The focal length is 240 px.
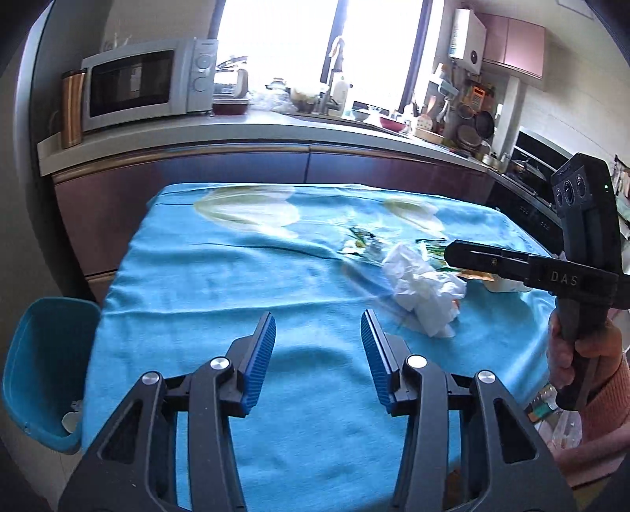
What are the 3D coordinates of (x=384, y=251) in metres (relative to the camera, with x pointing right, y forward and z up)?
(0.088, 0.311, 0.005)

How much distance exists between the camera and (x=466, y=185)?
1221mm

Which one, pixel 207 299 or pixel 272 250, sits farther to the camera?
pixel 272 250

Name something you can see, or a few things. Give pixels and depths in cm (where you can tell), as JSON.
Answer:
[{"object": "copper tumbler", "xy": [73, 106]}, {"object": "teal bin", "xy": [43, 366]}, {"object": "crumpled white tissue", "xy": [423, 289], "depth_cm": 21.5}, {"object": "blue tablecloth", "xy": [244, 283], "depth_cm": 22.1}, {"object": "counter", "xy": [275, 130], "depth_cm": 55.2}, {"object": "pink sleeve", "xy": [608, 408]}]

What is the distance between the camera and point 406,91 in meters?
1.41

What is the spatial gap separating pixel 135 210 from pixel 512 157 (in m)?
2.32

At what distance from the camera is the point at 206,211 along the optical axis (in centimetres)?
30.6

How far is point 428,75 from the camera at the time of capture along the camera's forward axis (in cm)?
125.5

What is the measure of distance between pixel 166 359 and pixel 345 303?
6.45 inches

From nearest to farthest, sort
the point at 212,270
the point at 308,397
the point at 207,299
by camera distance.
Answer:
1. the point at 308,397
2. the point at 207,299
3. the point at 212,270

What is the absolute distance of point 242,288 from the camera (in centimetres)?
21.5

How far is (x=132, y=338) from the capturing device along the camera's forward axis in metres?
0.14

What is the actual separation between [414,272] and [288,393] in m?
0.16

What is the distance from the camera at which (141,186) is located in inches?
17.66

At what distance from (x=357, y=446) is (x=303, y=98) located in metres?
1.18

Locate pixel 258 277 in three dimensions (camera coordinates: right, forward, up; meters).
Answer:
(-0.058, 0.231, -0.022)

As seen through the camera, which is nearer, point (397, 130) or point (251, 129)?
point (251, 129)

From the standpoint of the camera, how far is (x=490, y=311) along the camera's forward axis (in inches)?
9.97
